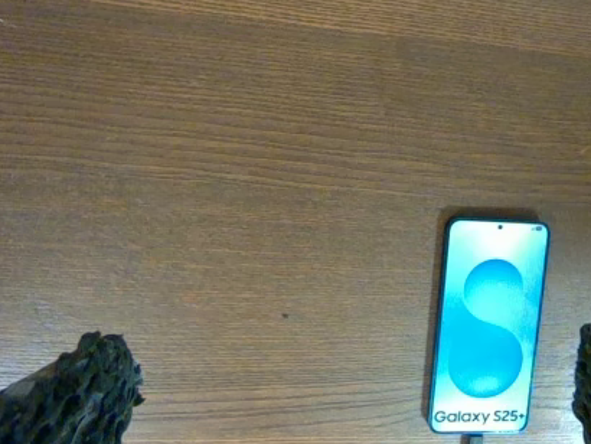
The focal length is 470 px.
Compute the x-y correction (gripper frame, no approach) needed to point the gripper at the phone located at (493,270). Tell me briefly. Move 9.4 centimetres right and 11.9 centimetres down.
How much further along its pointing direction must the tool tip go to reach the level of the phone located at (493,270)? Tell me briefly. 19.9 centimetres along the approach axis.
